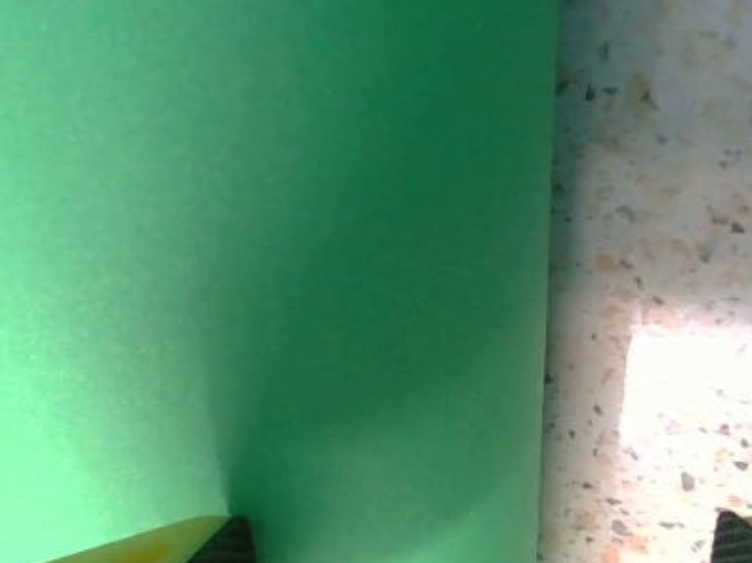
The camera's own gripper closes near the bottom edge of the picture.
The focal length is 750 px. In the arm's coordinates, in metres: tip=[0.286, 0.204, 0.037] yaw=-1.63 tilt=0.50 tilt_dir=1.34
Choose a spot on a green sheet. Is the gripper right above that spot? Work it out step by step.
Green sheet: pixel (205, 71)
Where the gripper would land: (532, 486)
Offset right in the image ≈ -0.027 m
Offset up in the image ≈ 0.059 m
Image right, in the arm's axes = (cos(yaw), sin(yaw)) = (cos(-1.63), sin(-1.63)) = (-0.059, -0.998)
Image up, in the arm's axes = (-sin(yaw), cos(yaw)) = (0.998, -0.059)
Move = offset right × image right + offset up × image up = -0.027 × (-0.059, -0.998) + 0.059 × (0.998, -0.059) = (0.060, 0.023) m
Target = tip + move = (0.286, 0.204) + (0.060, 0.023) = (0.346, 0.227) m
Distance to move = √(0.060² + 0.023²) = 0.064 m
Lined up (within 0.02 m)? 0.064 ≥ 0.02, so no
